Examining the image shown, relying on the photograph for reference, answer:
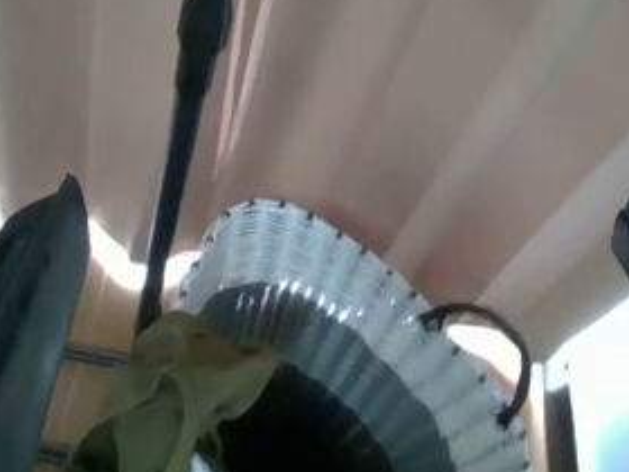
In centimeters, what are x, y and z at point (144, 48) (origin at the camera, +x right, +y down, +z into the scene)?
(-19.7, -21.9, 85.2)

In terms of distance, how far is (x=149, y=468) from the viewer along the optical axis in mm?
638

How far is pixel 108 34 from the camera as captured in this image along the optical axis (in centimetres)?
86.3

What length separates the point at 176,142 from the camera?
1.772 ft

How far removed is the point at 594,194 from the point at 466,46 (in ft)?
1.076

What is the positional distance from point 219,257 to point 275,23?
27.5cm

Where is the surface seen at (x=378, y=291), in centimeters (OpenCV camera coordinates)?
(7.7, 6.5, 86.4)

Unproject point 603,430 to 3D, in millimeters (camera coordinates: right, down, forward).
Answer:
(467, 314, 1169)

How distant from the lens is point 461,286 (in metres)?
1.245

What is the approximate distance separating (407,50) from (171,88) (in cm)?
28.9

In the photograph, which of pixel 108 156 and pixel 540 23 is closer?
pixel 540 23

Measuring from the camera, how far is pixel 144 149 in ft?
3.301

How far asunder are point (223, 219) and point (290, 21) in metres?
0.233

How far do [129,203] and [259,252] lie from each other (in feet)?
1.022

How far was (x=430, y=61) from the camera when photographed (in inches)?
33.51

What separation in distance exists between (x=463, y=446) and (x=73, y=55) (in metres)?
0.677

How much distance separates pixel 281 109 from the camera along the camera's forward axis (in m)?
0.931

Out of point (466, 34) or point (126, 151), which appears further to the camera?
point (126, 151)

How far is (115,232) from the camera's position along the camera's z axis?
1192 mm

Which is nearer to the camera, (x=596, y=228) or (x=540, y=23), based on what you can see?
(x=540, y=23)

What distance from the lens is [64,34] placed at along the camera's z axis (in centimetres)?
87.1
